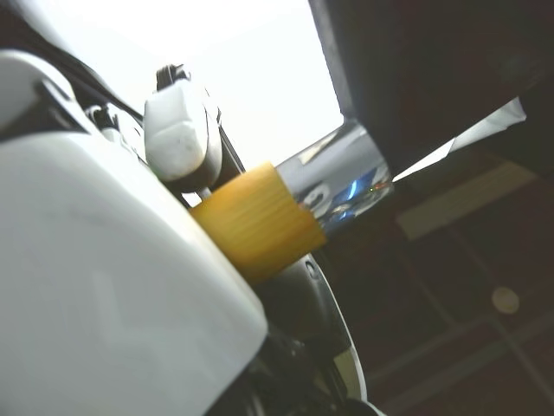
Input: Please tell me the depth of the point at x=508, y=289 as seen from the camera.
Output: 160.7 centimeters
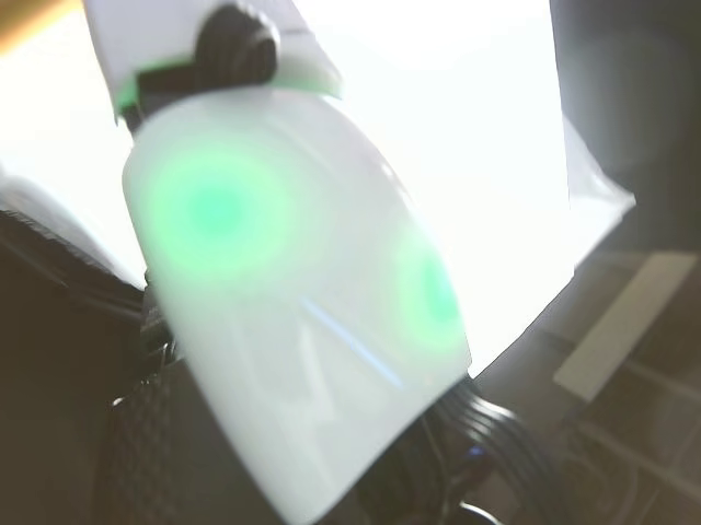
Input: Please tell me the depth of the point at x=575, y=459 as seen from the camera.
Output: 152.2 centimeters
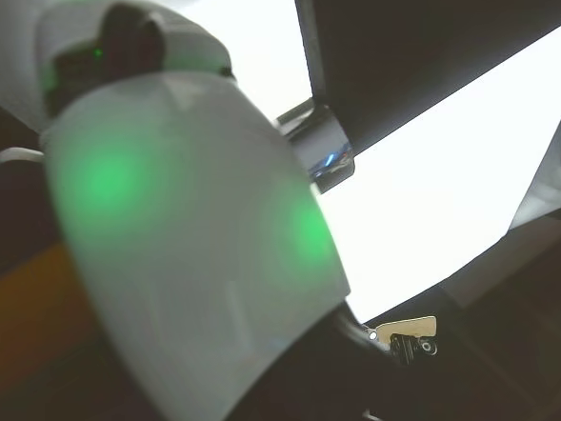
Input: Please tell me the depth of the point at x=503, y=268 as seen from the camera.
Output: 161.7 centimeters
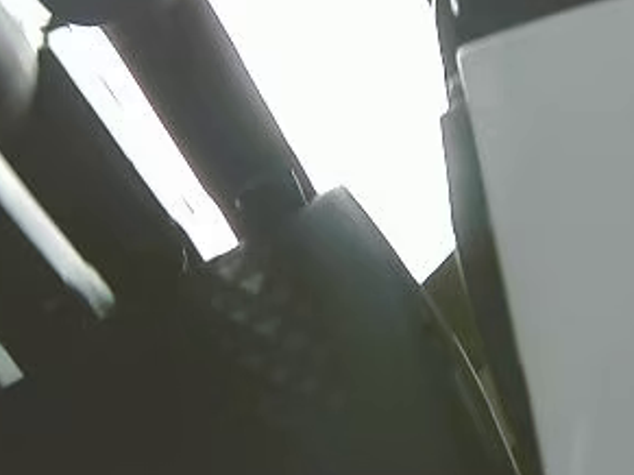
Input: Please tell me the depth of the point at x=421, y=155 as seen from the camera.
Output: 67.8 centimeters
